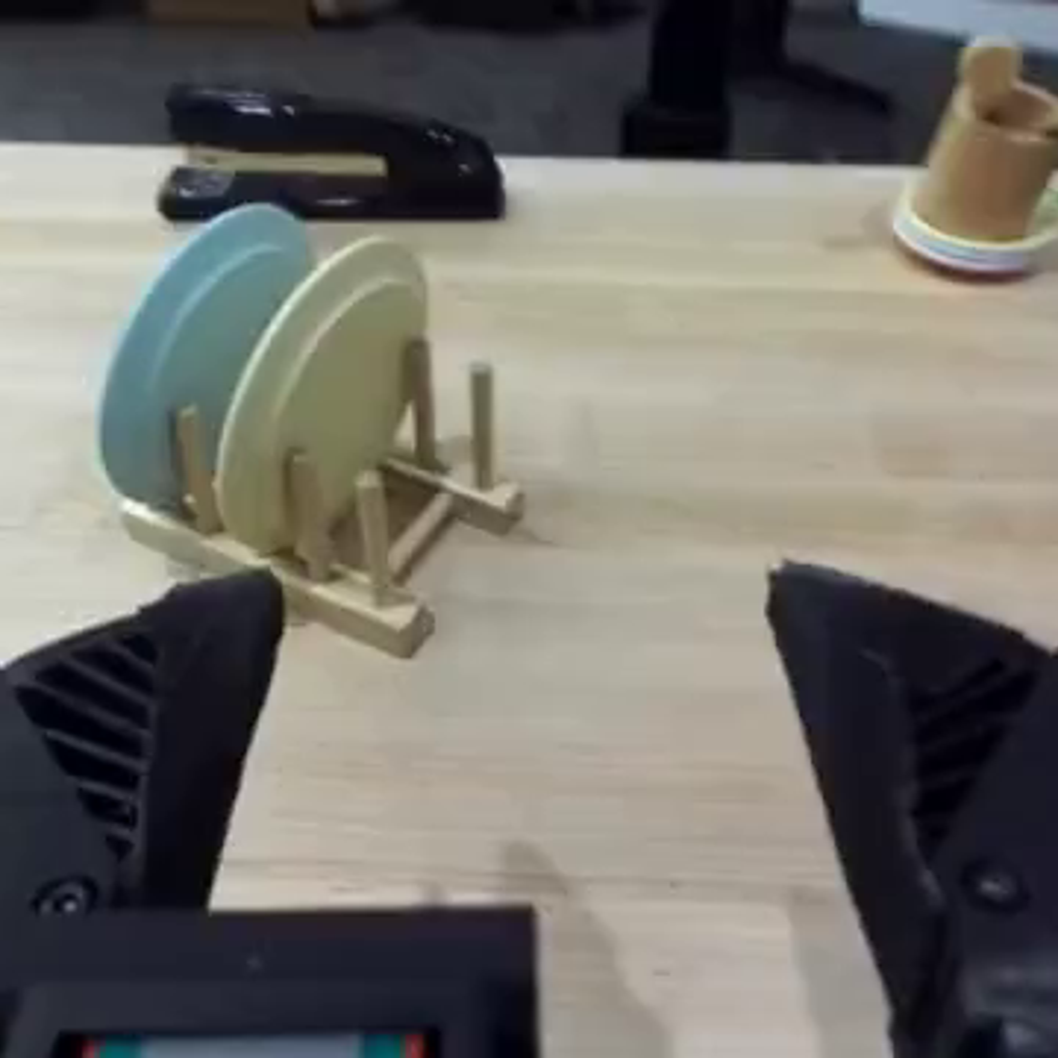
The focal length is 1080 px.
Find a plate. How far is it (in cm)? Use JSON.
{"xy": [221, 289], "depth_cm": 34.6}
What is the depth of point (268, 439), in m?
0.33
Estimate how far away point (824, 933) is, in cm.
30.3
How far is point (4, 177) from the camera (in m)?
0.61
